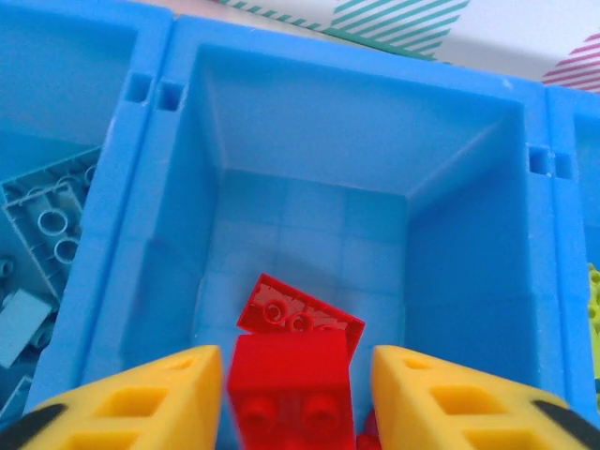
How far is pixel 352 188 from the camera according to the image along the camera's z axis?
246mm

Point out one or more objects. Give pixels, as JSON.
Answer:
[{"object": "lime brick", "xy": [595, 292]}]

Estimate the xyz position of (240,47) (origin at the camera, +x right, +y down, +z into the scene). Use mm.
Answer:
(-20, -67, 138)

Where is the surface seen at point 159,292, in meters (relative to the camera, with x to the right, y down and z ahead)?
(-0.052, 0.026, 0.141)

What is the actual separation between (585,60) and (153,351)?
13.45 inches

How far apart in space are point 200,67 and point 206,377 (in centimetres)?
11.4

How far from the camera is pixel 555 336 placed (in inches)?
4.91

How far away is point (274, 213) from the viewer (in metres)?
0.237

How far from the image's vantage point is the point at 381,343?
0.224 m

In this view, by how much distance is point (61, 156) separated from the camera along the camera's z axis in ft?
0.745

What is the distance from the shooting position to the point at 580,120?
15.3cm

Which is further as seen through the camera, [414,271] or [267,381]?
[414,271]

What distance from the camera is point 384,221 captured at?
0.800ft

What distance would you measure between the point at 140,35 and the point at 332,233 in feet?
0.499

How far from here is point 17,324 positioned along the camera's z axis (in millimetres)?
175

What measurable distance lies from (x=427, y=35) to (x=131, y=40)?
8.94 inches

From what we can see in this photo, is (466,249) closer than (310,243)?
Yes

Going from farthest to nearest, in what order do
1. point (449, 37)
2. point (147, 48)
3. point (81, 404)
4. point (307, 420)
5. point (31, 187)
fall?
point (449, 37)
point (31, 187)
point (147, 48)
point (307, 420)
point (81, 404)
